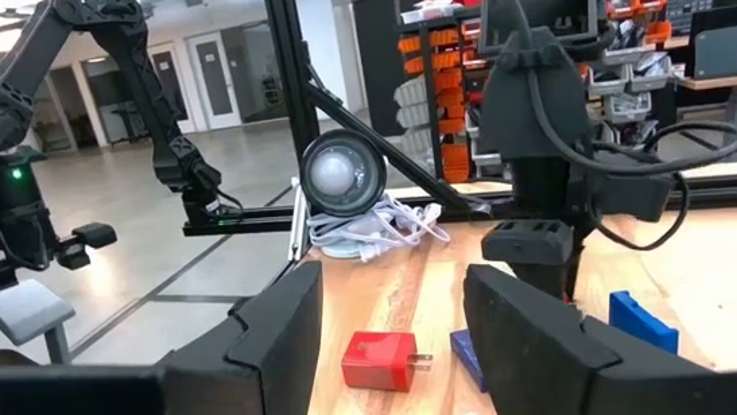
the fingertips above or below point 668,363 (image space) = above
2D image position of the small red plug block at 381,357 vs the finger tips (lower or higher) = lower
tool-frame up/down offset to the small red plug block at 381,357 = down 0.19 meters
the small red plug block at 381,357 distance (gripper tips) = 0.28 meters
